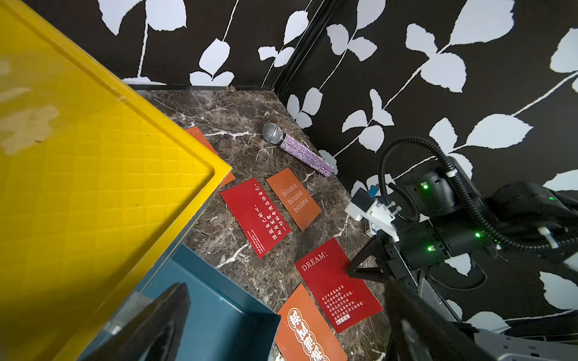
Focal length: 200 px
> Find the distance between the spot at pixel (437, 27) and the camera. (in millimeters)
491
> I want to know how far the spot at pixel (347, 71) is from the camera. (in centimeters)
64.2
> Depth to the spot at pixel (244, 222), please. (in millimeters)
393
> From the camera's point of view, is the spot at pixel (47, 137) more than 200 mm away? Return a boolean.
false
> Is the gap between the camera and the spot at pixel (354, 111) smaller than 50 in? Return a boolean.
true
